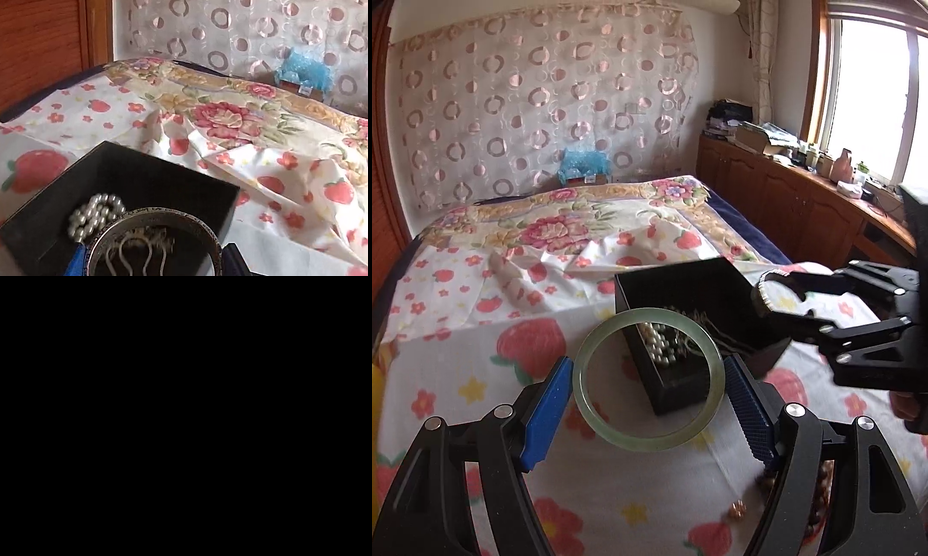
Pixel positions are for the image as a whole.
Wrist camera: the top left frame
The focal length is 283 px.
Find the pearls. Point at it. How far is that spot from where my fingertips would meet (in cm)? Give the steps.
Where the fingertips would meet: pixel (156, 256), depth ≈ 12.9 cm
Pearls: pixel (93, 214), depth ≈ 22.8 cm
Ahead = object depth − fingertip depth = 22.8 − 12.9 = 9.9 cm
Right of the fingertips ≈ -5.1 cm
Down from the fingertips ≈ -0.7 cm
Straight-line distance = √(ahead² + right² + down²) = √(9.9² + (-5.1)² + (-0.7)²) = 11.2 cm
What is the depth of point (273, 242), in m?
0.23
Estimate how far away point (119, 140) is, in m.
0.84
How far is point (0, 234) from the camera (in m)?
0.17
